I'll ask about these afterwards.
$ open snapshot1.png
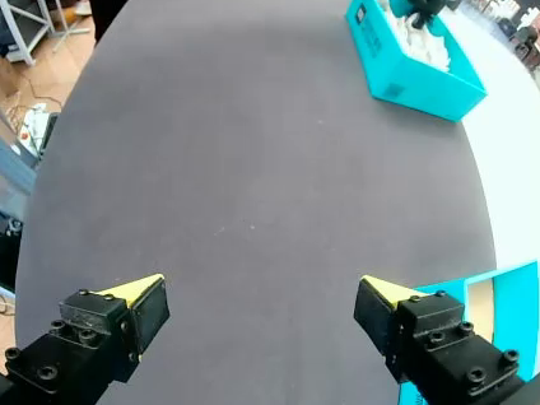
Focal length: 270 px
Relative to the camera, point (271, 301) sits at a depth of 362 millimeters.
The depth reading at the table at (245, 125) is 445 millimeters.
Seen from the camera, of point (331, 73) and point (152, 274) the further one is point (331, 73).
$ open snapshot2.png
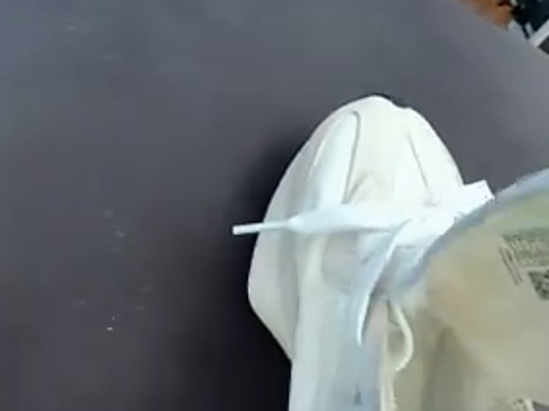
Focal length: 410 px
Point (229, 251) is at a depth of 202 millimeters.
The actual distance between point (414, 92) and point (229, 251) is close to 185 millimeters.
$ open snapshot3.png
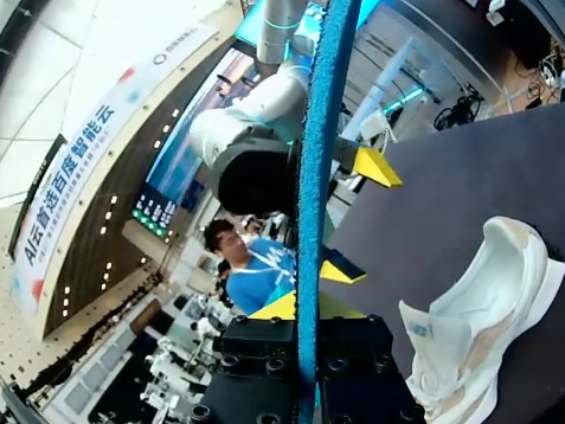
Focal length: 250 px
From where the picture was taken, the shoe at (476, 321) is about 200 millimeters away.
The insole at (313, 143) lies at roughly 59 millimeters from the camera.
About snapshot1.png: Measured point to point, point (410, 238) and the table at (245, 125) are 361 millimeters apart.
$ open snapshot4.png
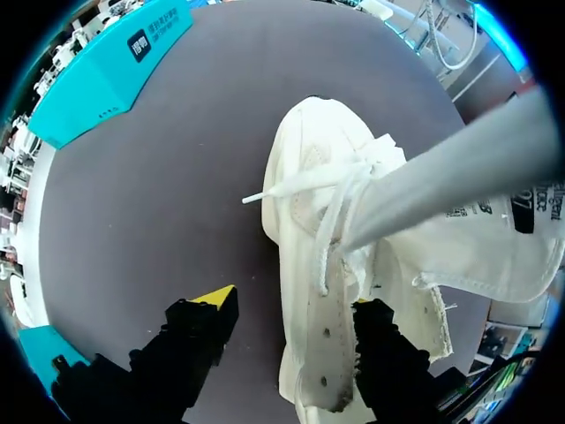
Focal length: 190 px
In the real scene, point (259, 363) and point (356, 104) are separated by 310 millimeters, point to point.
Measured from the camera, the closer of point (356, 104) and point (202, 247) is point (202, 247).
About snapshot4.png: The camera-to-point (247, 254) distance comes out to 154 millimeters.
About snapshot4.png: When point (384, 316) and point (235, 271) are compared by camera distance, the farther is point (235, 271).
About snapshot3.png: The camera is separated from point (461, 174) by 419 millimeters.
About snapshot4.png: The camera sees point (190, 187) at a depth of 162 millimeters.
